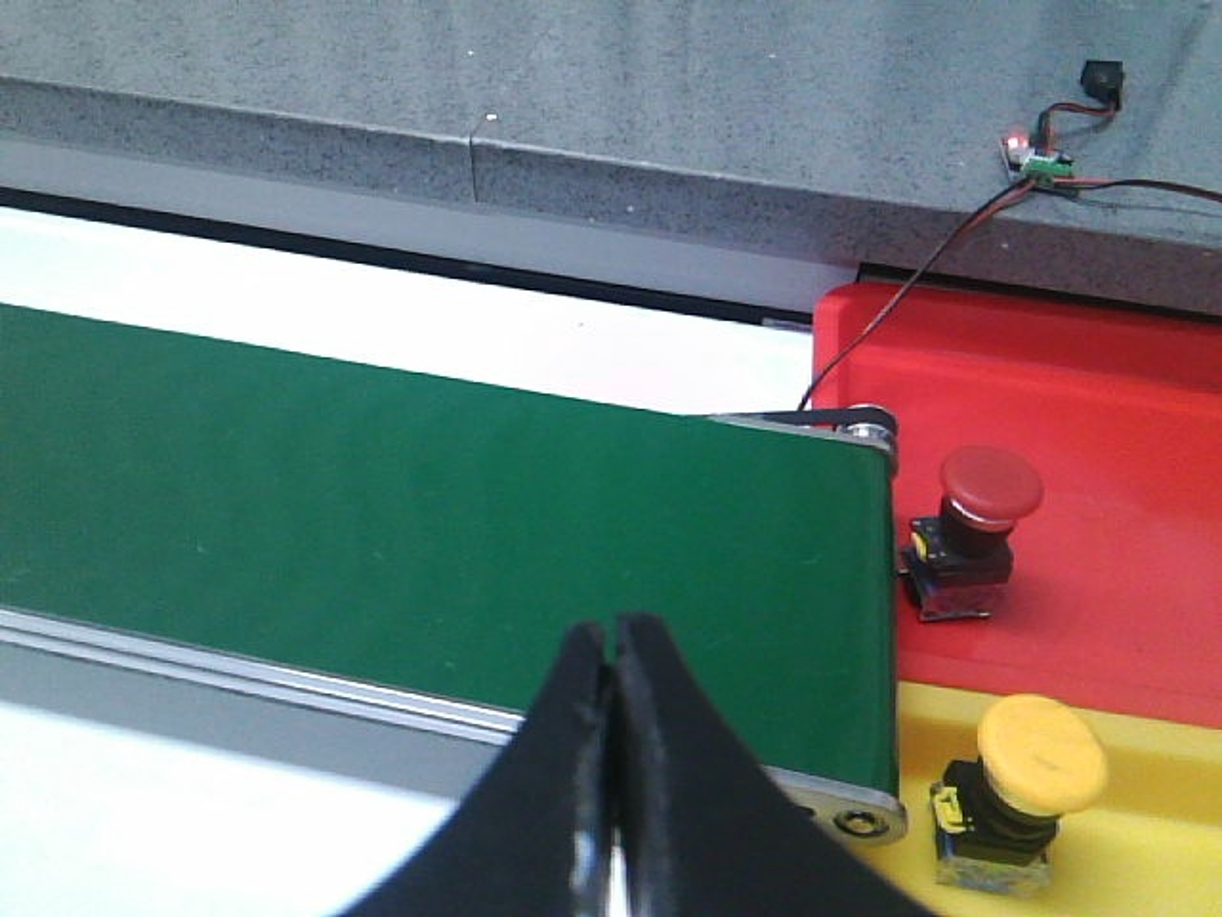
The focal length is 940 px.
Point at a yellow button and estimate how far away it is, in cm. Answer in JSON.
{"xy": [1045, 763], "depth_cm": 28.4}
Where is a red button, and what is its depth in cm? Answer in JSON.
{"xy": [990, 486], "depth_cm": 36.8}
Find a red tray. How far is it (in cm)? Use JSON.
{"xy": [1104, 396], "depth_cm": 52.2}
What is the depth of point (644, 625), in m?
0.11
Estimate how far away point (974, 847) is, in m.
0.31
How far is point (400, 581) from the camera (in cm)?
33.1
